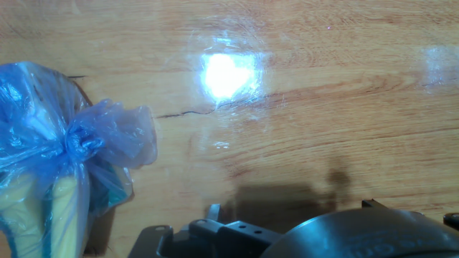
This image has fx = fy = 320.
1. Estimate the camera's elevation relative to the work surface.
It's 42.4 cm up.
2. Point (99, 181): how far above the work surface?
It's 5.7 cm up.
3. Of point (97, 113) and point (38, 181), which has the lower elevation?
Point (97, 113) is lower.
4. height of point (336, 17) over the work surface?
Its height is 0.0 cm.
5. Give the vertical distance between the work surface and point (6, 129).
It's 12.6 cm up.
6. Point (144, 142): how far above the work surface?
Its height is 3.5 cm.
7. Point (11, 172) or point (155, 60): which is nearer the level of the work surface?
It's point (155, 60).
